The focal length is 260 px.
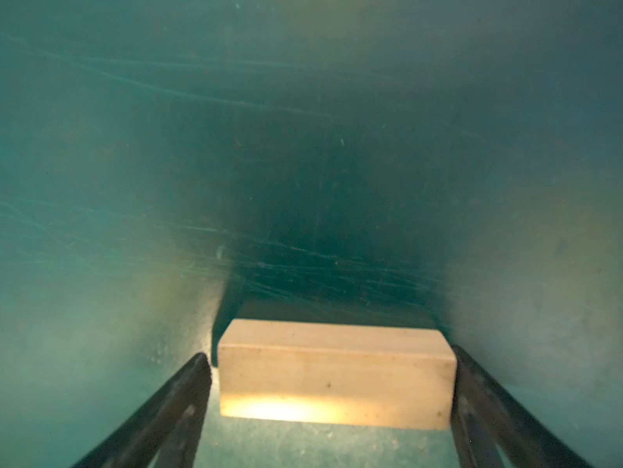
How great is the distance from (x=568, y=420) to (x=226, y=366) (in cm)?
12.5

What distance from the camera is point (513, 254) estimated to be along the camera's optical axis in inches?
3.36

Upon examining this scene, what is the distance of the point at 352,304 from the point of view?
94 millimetres

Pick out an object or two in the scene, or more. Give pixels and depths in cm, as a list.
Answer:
- tan base block (335,373): 8.4 cm

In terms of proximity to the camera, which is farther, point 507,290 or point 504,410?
point 507,290

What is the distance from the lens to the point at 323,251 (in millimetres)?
91

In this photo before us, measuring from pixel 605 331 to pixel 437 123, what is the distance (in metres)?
0.090

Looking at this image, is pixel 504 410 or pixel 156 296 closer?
pixel 504 410

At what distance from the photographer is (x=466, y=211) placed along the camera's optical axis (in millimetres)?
84

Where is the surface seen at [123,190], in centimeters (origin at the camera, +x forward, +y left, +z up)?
(9.2, 6.4, 1.4)

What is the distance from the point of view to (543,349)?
0.302 feet

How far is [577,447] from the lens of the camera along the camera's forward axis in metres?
0.100

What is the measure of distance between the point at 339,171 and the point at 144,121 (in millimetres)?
66

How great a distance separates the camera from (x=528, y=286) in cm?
8.7

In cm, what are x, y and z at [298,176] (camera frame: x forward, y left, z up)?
(8.6, 0.4, 1.8)

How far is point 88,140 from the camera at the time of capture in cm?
8.9

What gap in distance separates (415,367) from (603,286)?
70 millimetres
